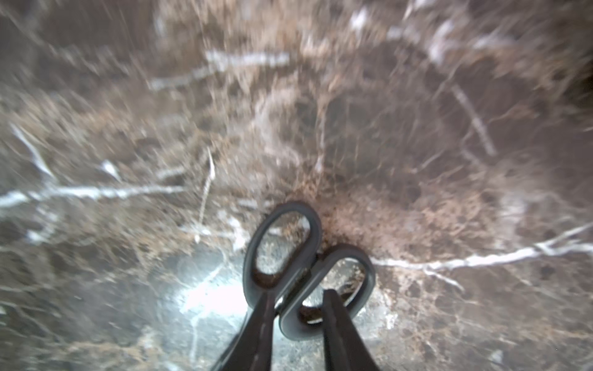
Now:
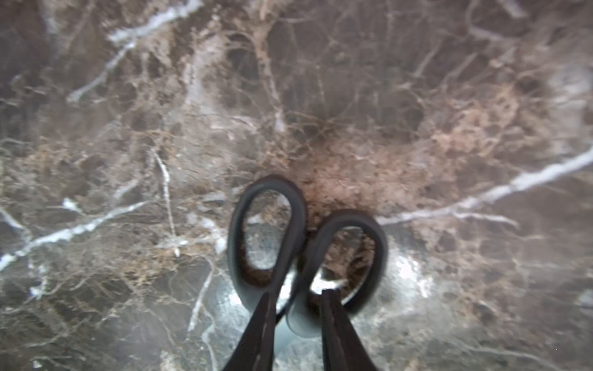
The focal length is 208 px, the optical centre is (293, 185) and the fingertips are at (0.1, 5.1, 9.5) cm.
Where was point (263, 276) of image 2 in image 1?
[267, 279]
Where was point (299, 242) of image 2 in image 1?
[309, 260]
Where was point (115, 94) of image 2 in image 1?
[193, 97]
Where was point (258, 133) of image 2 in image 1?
[300, 167]
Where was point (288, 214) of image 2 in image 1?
[303, 234]
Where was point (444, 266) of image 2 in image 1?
[408, 307]
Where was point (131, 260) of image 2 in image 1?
[150, 234]
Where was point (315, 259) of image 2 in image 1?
[317, 277]
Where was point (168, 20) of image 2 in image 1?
[258, 60]
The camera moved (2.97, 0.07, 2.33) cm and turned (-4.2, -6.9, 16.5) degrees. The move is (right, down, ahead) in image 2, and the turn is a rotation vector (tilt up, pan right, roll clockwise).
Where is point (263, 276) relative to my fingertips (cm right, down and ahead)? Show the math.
Match in image 1: (267, 279)
Lens distortion: small
Corrected for the turn = (267, 279) rotated by (4.2, 6.9, -16.5) degrees = (317, 261)
Disparity in x = 317 − 263 = 54 px
Pixels from centre = 317 − 293 = 24 px
Depth = (focal length × move right − pixels from centre × move ahead) / disparity = (208 × 2.97 − 24 × 2.33) / 54 = (617.76 − 55.92) / 54 = 561.84 / 54 = 10.4 cm
Right of the camera ≈ -1.5 cm
Down from the camera ≈ 4.2 cm
Offset = (right, down, depth) − fingertips = (-1.5, 4.2, 10.4) − (0.1, 5.1, 9.5) = (-1.6, -0.9, 0.9) cm
Between the fingers? maybe
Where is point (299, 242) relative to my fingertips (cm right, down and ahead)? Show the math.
Match in image 1: (309, 260)
Lens distortion: small
Corrected for the turn = (309, 260) rotated by (4.2, 6.9, -16.5) degrees = (352, 234)
Disparity in x = 352 − 299 = 53 px
Pixels from centre = 352 − 293 = 59 px
Depth = (focal length × move right − pixels from centre × move ahead) / disparity = (208 × 2.97 − 59 × 2.33) / 53 = (617.76 − 137.47) / 53 = 480.29 / 53 = 9.1 cm
Right of the camera ≈ 0.2 cm
Down from the camera ≈ 2.3 cm
Offset = (right, down, depth) − fingertips = (0.2, 2.3, 9.1) − (0.1, 5.1, 9.5) = (0.1, -2.8, -0.4) cm
Between the fingers? no
